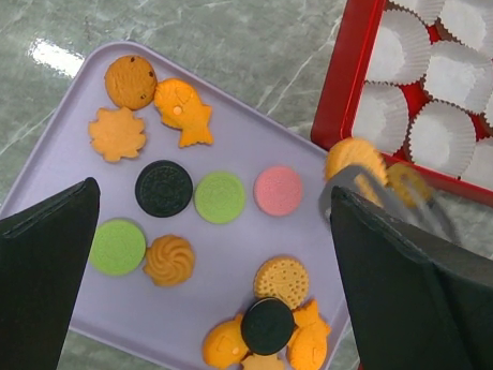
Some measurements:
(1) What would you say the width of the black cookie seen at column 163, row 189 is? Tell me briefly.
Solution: About 5 cm across.
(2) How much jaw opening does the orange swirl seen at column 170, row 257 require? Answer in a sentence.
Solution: I'd put it at 4 cm.
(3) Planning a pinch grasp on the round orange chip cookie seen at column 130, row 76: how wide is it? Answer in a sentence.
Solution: I'd say 4 cm.
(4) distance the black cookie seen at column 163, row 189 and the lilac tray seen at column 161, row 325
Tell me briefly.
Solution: ~11 cm
